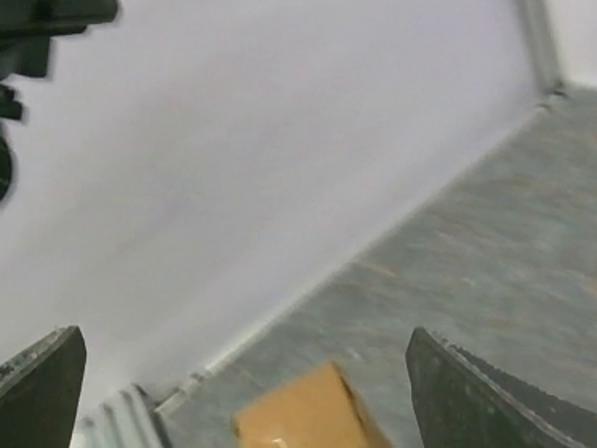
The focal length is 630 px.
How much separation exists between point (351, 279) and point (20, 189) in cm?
40.2

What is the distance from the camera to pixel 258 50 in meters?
0.73

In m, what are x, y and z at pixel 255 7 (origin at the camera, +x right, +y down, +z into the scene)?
(-0.050, -0.244, 0.715)

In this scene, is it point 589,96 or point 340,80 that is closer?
point 340,80

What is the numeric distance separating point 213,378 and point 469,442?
26.60 inches

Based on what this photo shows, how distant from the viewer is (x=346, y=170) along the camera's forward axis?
84.9 centimetres

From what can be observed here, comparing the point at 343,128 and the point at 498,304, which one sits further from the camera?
the point at 343,128

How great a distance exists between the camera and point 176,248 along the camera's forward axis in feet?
2.54

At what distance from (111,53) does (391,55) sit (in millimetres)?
355

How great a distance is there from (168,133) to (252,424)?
1.449 ft

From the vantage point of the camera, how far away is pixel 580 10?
831 millimetres

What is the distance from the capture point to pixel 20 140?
0.65 metres

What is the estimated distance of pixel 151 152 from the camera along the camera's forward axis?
28.23 inches

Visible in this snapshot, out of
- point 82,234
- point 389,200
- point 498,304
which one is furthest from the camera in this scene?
point 389,200

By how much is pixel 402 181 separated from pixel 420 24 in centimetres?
20.9

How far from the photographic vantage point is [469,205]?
0.79m

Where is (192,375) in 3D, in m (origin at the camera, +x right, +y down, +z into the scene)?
(-0.139, 0.199, 0.808)

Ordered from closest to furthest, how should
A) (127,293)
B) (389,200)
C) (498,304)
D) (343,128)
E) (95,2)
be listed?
(95,2)
(498,304)
(127,293)
(343,128)
(389,200)

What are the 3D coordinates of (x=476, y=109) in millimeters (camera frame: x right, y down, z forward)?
(250, -161, 914)

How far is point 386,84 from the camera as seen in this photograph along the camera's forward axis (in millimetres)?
830

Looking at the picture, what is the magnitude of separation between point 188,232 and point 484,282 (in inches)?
13.87

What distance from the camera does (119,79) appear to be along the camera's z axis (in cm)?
67.1
